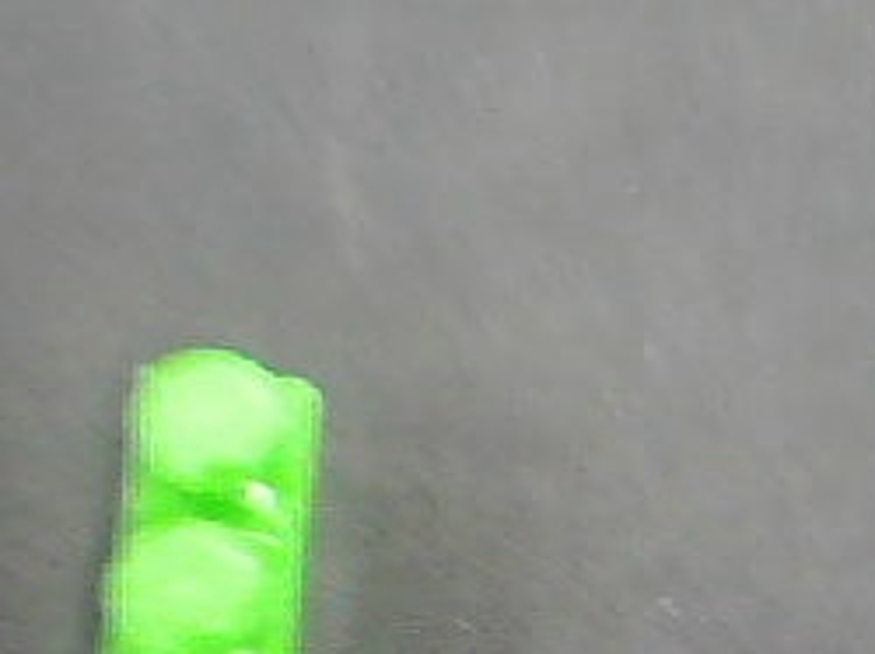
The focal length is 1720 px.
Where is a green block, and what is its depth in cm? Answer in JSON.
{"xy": [218, 491], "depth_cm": 29.8}
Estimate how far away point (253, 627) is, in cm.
29.3
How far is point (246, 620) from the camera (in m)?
0.291
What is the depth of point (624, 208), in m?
0.370
